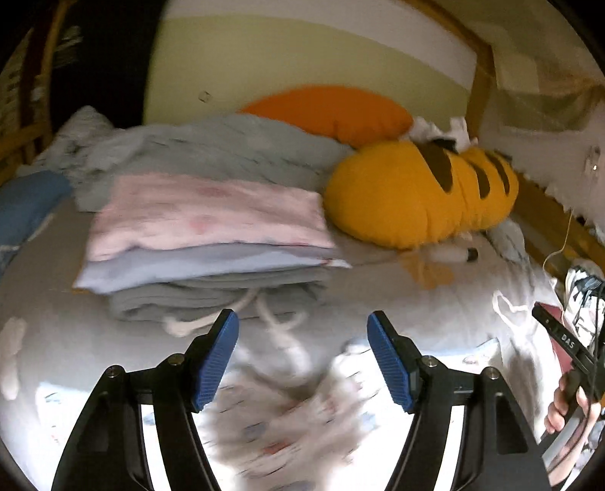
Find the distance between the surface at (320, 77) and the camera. Maybe 704 millimeters.
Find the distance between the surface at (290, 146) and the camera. Maybe 590 millimeters.
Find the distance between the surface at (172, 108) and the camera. Maybe 644 millimeters.
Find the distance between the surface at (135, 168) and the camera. Maybe 414 millimeters.
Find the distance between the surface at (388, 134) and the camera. Maybe 669 millimeters.
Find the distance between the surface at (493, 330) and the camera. Maybe 292 millimeters.
